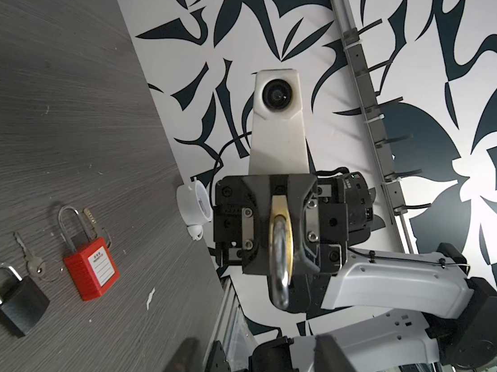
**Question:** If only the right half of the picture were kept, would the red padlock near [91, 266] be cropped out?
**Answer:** yes

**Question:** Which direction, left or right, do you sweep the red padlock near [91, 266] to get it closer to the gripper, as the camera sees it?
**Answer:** right

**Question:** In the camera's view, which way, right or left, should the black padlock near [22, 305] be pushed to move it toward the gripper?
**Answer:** right

